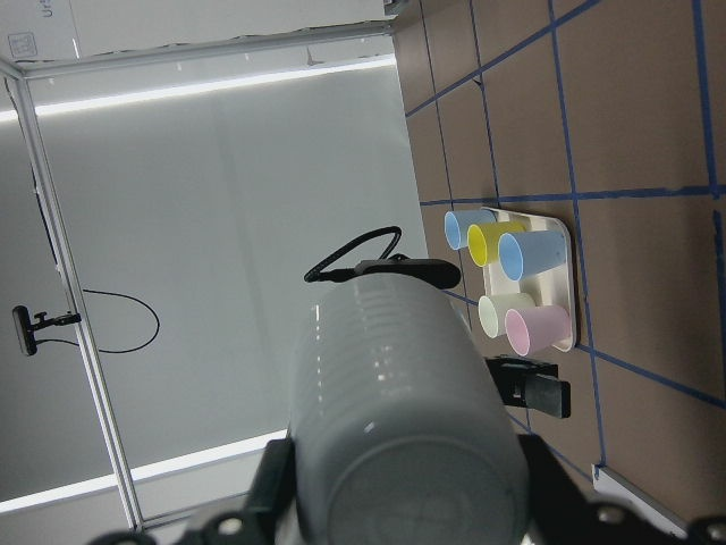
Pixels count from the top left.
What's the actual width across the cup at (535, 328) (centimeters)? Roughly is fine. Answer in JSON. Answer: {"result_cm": 7}
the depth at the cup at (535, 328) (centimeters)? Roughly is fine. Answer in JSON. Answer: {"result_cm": 82}
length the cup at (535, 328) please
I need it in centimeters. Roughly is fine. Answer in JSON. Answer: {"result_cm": 10}
